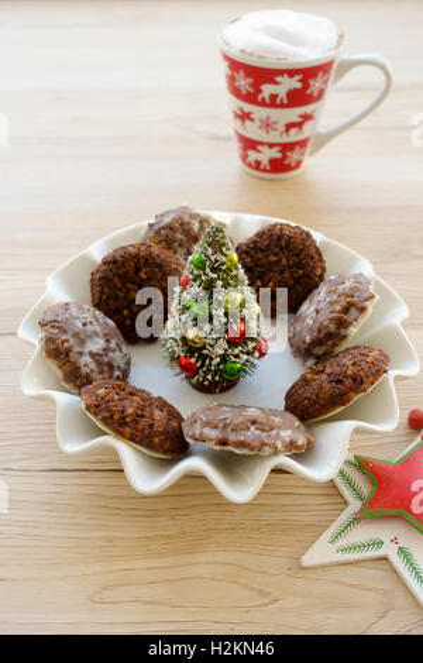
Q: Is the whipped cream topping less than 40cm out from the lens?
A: no
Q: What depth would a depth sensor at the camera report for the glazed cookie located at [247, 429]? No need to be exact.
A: approximately 51cm
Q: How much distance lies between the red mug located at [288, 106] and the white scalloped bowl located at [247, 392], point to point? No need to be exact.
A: approximately 25cm
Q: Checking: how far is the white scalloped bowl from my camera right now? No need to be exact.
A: approximately 61cm
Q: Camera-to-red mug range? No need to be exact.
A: approximately 74cm
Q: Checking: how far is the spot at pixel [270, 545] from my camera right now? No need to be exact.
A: approximately 54cm
